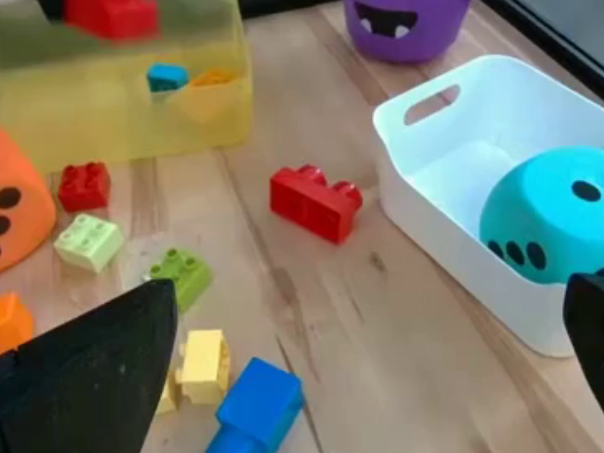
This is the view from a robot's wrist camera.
Operator: If the teal foam die seen at column 580, row 219 were perfectly sharp in this shot, would any blur on the small blue block seen at column 166, row 78 come from it being behind the focus or in front of the focus? Answer in JSON.
Robot: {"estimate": "behind the focus"}
Operator: With equal real widths, which would appear wider in the image: the teal foam die seen at column 580, row 219 or the small blue block seen at column 166, row 78? Answer in JSON.
Robot: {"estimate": "the teal foam die"}
Operator: If the arm must approach the teal foam die seen at column 580, row 219 from the side without crossing over the small blue block seen at column 166, row 78 in the image, should it come from the right or left? Answer in JSON.
Robot: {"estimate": "right"}
Operator: If the small blue block seen at column 166, row 78 and the teal foam die seen at column 580, row 219 were swept rightward together in the camera's view, which of the small blue block seen at column 166, row 78 or the teal foam die seen at column 580, row 219 would be at the back, liable to be bumped from behind? Answer in JSON.
Robot: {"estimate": "the small blue block"}
